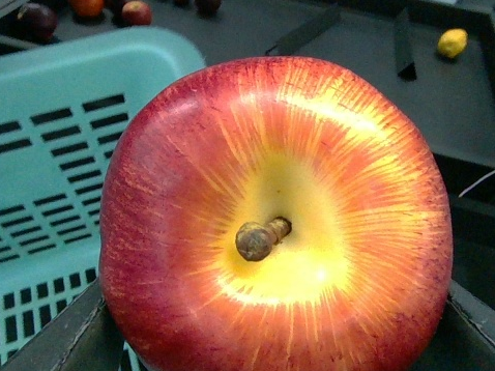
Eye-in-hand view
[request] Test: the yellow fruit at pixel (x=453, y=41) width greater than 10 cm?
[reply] Nope
